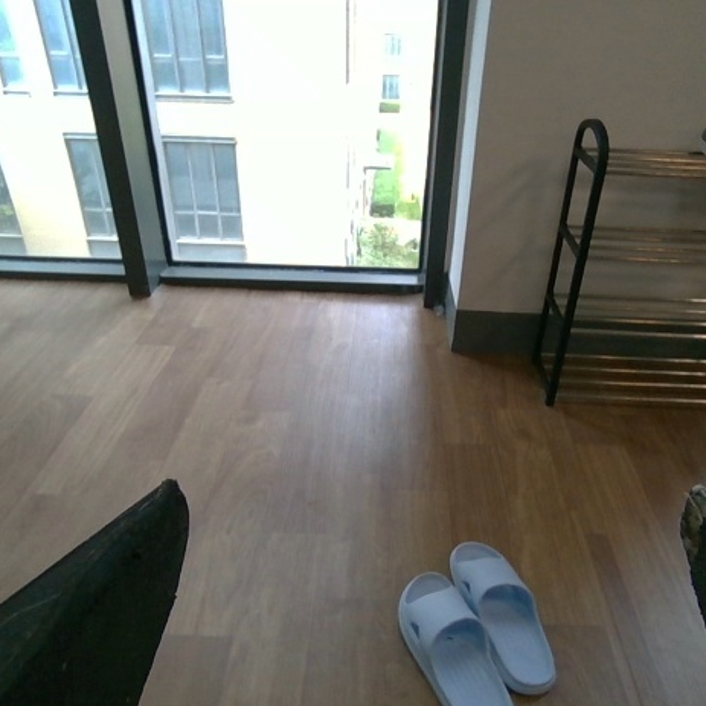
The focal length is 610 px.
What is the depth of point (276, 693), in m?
0.686
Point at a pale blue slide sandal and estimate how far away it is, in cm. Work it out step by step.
Pixel: (444, 636)
Edge pixels: (426, 675), (486, 639)
Size in pixels = √((486 - 426)² + (675 - 639)²) = 70 px
Physical size ≈ 8.5 cm
Distance from the camera = focal length · physical size / size in pixels = 610 · 8.5 / 70 = 74.1 cm
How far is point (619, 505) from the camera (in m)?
0.945
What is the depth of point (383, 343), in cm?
141.4
